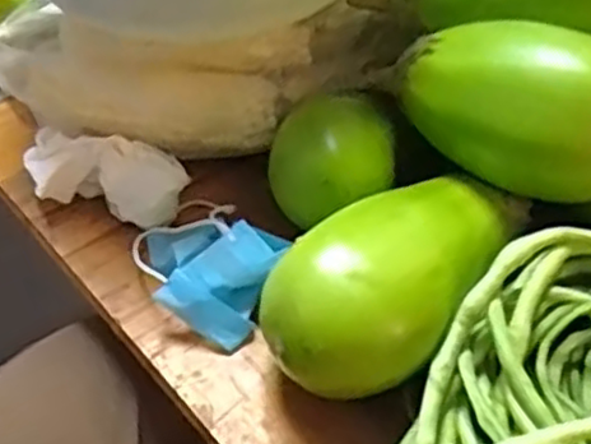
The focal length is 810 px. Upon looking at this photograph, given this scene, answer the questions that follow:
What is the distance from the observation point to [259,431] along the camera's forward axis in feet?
1.435

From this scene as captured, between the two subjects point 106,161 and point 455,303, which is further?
point 106,161

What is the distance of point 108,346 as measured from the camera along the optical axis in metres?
0.526

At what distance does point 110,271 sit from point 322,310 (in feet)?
0.552

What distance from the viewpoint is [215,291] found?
0.469 metres

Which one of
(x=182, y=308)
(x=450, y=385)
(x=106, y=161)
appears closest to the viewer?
(x=450, y=385)

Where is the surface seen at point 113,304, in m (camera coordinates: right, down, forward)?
(-0.110, 0.050, 0.486)

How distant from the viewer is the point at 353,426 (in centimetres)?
44.4

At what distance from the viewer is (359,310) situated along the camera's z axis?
39.8cm

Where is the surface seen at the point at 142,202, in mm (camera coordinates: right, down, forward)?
(-99, -13, 517)

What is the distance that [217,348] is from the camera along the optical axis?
0.473 metres

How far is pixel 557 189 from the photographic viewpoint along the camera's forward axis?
0.469 meters

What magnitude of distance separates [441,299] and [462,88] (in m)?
0.129

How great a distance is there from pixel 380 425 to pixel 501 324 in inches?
3.62

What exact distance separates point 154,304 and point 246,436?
0.328 feet

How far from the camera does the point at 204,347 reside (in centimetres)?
47.2

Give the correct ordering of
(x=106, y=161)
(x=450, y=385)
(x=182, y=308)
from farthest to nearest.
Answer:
(x=106, y=161)
(x=182, y=308)
(x=450, y=385)

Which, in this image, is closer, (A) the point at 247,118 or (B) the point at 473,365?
(B) the point at 473,365

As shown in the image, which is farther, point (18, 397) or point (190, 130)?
point (190, 130)

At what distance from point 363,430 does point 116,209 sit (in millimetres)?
213

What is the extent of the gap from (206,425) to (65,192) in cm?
19.1

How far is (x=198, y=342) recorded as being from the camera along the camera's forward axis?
47.3 cm

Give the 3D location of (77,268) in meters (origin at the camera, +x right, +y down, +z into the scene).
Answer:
(-0.138, 0.029, 0.507)
